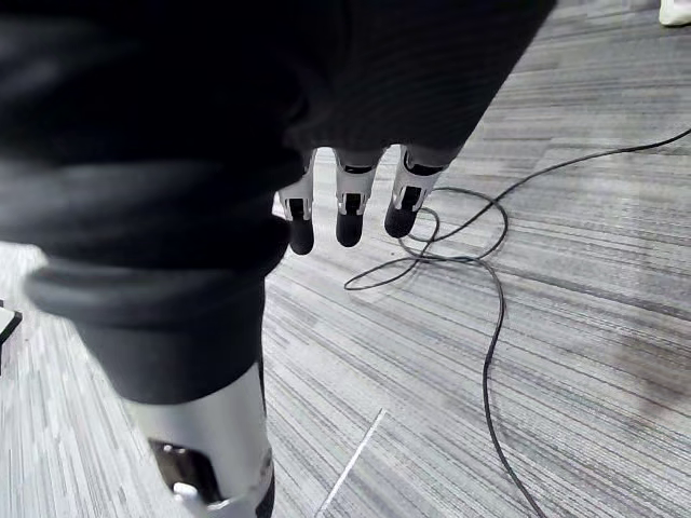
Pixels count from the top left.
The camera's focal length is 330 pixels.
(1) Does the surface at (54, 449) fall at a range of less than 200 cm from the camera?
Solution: Yes.
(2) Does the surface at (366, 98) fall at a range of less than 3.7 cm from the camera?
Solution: No.
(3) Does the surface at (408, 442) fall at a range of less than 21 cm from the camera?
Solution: No.
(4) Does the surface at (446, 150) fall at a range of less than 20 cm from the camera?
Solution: Yes.
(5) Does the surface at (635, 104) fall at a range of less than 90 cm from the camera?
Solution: Yes.
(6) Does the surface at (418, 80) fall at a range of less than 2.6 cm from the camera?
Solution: No.
